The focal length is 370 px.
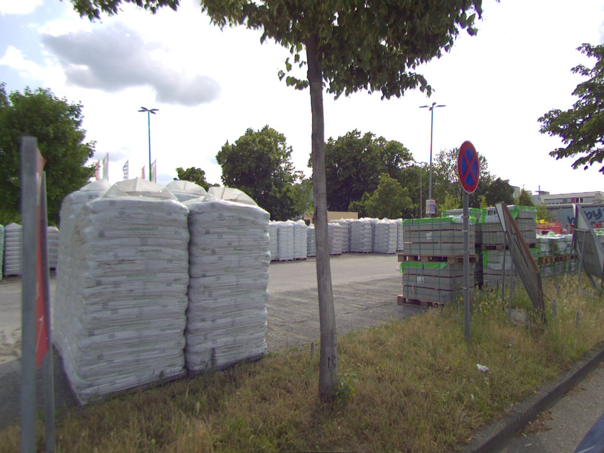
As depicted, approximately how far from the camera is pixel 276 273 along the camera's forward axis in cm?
1334

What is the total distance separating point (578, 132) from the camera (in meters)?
11.7

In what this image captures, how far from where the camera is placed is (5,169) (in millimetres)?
14501

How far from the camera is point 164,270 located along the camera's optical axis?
3.27m

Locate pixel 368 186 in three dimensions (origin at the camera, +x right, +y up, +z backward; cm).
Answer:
(1386, 791, -7704)

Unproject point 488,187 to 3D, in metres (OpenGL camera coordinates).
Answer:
(36.02, 7.16, -70.60)

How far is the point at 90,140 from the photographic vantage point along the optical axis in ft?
59.2

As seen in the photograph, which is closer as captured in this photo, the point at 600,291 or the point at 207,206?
the point at 207,206

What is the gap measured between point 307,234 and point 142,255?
16019 mm

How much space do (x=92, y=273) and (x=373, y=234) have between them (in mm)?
21856

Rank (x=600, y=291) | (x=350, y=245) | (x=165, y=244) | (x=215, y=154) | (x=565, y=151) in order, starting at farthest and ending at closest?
1. (x=215, y=154)
2. (x=350, y=245)
3. (x=565, y=151)
4. (x=600, y=291)
5. (x=165, y=244)

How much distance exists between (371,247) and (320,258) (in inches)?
209

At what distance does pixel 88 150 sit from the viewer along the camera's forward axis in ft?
55.2

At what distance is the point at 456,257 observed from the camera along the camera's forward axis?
6093 millimetres

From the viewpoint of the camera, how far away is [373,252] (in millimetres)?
23847

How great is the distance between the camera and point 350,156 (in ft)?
244

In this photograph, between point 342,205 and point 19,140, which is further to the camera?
point 342,205

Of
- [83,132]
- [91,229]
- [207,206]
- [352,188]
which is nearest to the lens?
[91,229]

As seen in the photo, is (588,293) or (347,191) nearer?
(588,293)

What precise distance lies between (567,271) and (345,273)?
6.50m

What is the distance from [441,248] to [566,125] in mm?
8913

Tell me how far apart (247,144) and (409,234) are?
6234cm

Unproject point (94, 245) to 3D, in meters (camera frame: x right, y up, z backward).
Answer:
(-1.61, -0.15, -3.00)
